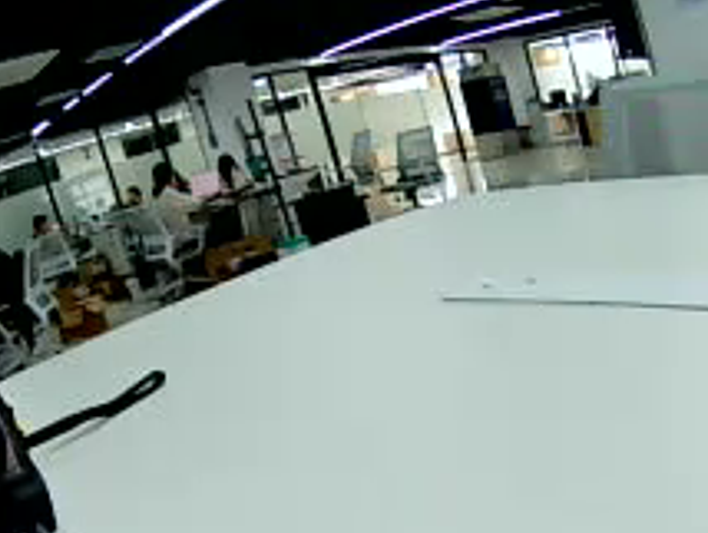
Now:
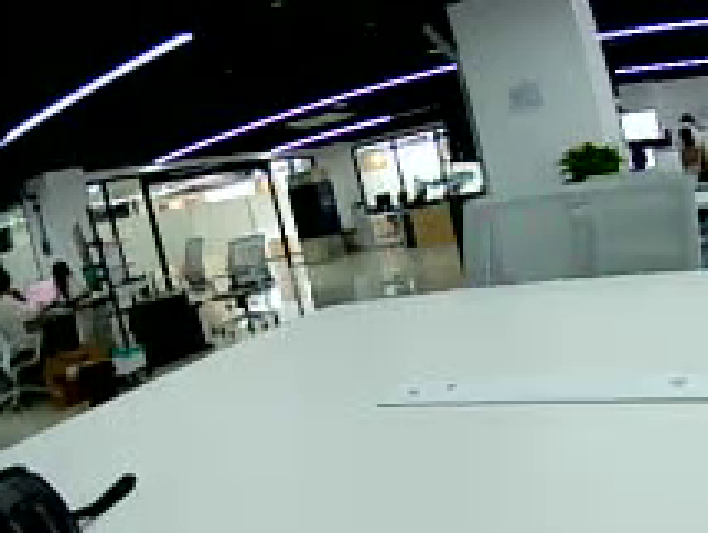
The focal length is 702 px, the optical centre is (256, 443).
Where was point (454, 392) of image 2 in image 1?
[532, 290]
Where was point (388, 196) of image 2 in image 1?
[563, 93]
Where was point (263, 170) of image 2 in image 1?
[433, 63]
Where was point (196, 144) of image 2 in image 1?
[360, 37]
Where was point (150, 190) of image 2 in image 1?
[319, 83]
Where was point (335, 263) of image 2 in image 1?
[510, 158]
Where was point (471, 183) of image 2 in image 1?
[642, 81]
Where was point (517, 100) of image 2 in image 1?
out of view
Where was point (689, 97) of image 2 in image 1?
out of view
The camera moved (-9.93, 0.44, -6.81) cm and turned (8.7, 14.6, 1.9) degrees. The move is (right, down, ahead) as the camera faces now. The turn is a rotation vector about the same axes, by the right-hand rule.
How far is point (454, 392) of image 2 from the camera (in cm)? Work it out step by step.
Same point in image 1: (532, 290)
Lens distortion: too large to triangulate
Depth ≈ 58.0 cm
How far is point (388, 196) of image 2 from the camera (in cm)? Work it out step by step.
Same point in image 1: (563, 93)
Lens distortion: too large to triangulate
Depth ≈ 525.2 cm
